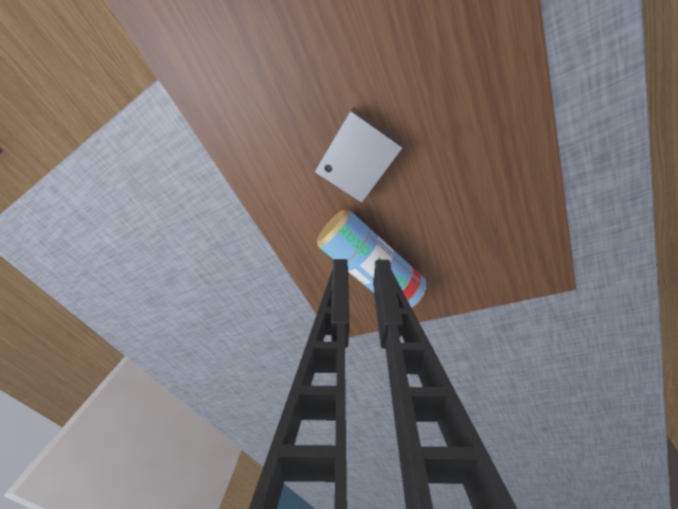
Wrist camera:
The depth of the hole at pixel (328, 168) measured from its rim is 1.0 centimetres.
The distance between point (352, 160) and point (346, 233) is 7.3 centimetres.
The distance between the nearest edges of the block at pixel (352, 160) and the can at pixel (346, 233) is 1.7 centimetres.
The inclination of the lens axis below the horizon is 55°.
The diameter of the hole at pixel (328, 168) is 0.9 centimetres.
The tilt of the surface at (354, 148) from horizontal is 0°.
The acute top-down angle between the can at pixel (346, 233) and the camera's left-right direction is 42°.
